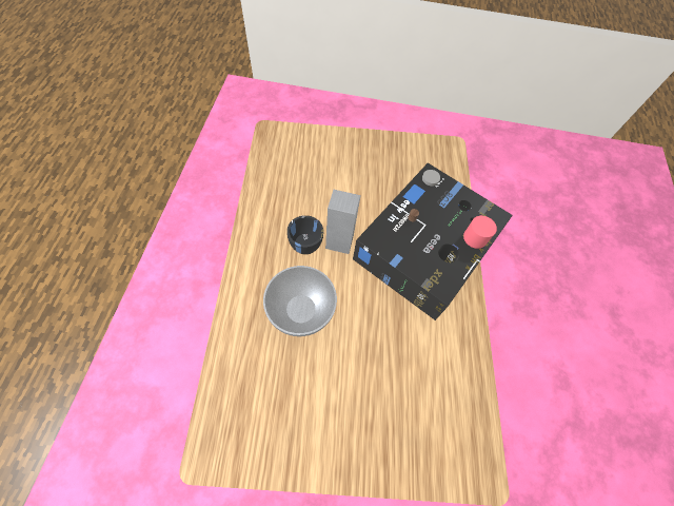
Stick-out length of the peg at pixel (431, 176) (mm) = 6
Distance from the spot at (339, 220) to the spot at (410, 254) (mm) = 113
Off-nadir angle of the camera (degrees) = 28
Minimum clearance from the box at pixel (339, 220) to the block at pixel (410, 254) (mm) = 10
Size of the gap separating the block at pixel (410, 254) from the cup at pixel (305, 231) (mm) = 52
